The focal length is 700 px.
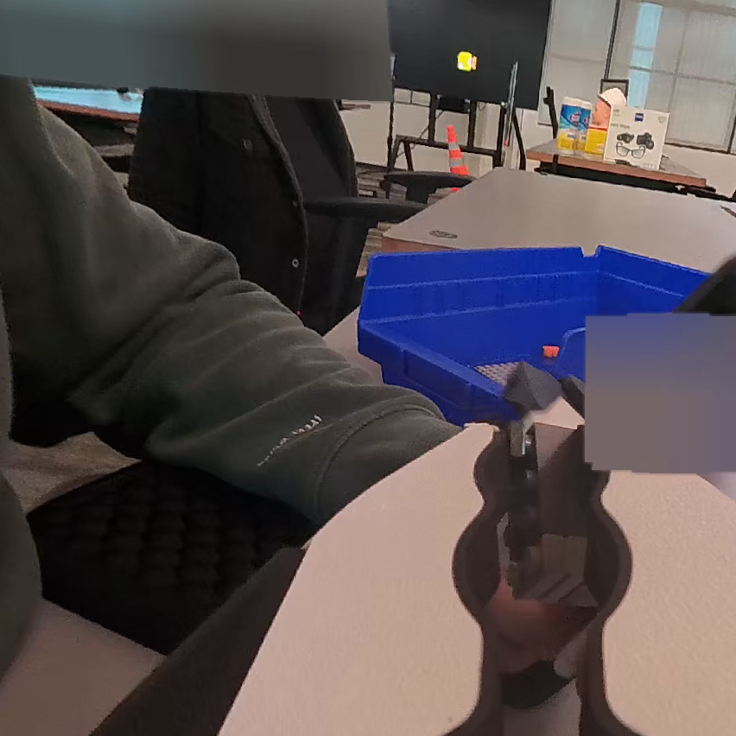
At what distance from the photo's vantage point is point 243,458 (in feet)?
1.233

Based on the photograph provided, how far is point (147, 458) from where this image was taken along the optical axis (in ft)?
1.395

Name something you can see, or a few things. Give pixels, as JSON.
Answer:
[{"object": "dark monitor", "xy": [467, 35]}, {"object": "grey bench", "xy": [611, 215]}]

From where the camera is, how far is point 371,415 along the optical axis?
0.363m

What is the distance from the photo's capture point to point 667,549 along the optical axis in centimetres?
8.4

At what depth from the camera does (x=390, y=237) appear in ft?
2.818

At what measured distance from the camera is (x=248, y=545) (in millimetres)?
344
